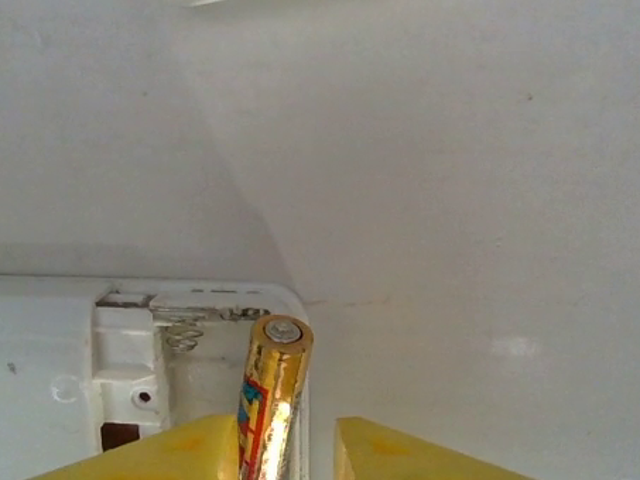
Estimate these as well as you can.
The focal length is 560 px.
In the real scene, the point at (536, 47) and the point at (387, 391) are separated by 0.06 m, point to point.
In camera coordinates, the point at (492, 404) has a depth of 0.11 m.
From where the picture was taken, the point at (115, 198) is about 0.10 m away.
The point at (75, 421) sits 0.09 m from the camera.
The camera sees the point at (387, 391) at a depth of 0.11 m.
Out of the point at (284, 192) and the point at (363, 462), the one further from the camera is the point at (284, 192).
